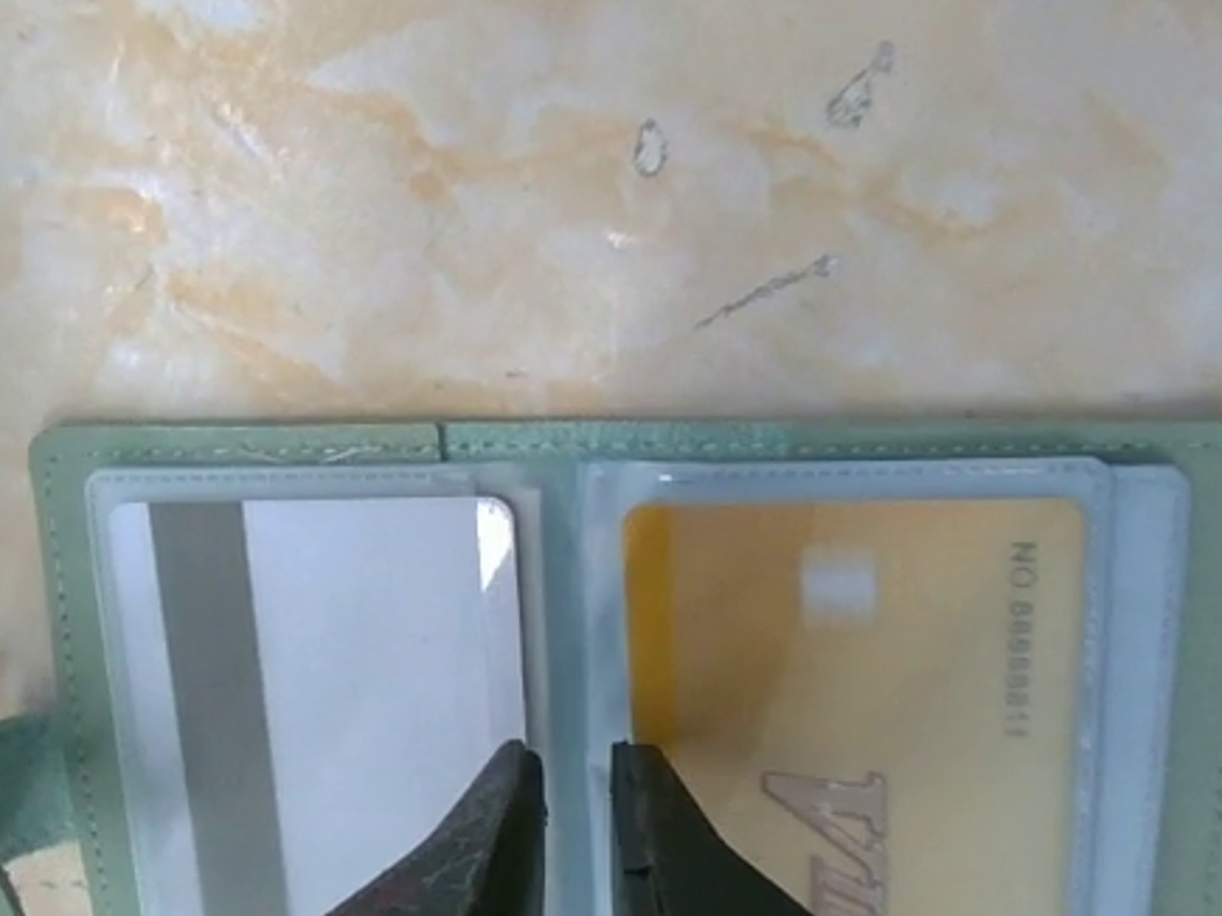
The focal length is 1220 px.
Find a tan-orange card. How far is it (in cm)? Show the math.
Pixel: (855, 630)
Opposite edges: (636, 733), (1074, 733)
Span in pixels = 1074 − 636 = 438 px
True span ≈ 5.7 cm
Depth = focal length × true span / span in pixels = 1220 × 5.7 / 438 = 15.9 cm
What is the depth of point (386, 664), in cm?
16.5
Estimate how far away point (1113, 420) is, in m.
0.148
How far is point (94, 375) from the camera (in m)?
0.163
